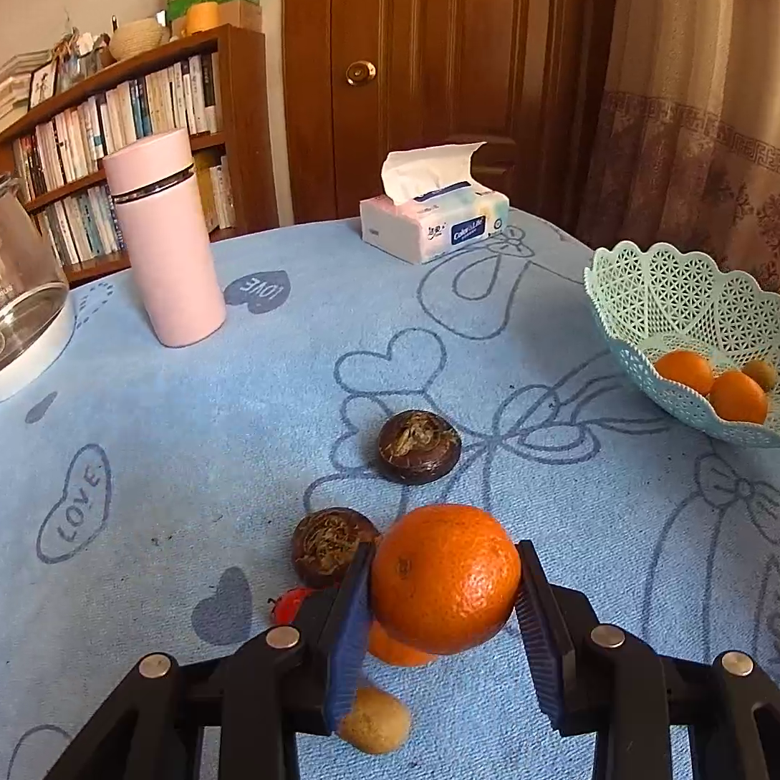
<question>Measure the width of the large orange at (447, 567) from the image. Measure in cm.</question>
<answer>3.5 cm.</answer>
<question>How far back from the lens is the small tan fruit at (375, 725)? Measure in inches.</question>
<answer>4.9 in.</answer>
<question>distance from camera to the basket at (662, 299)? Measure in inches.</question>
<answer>13.1 in.</answer>
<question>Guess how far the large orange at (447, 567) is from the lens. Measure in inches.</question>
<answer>3.7 in.</answer>
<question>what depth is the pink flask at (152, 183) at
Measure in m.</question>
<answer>0.201 m.</answer>
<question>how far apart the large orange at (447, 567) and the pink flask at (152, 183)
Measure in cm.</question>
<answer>29.1 cm.</answer>
